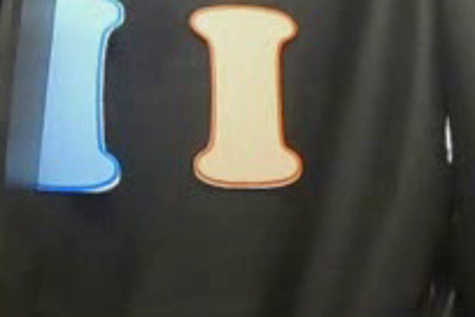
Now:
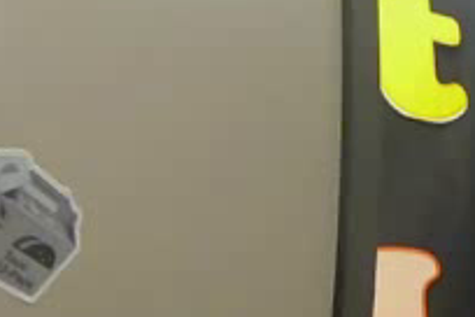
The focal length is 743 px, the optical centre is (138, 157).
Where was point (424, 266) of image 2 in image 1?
[279, 26]
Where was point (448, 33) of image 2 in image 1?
out of view
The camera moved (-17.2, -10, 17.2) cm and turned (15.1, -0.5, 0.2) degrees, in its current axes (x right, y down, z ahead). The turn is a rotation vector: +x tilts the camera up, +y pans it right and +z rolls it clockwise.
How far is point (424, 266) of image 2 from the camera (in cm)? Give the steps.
In image 1: (279, 26)
Lens distortion: too large to triangulate
Depth by eye: about 96.8 cm
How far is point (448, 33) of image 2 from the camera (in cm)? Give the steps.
In image 1: out of view, so can't triangulate
Depth by eye: about 116.0 cm
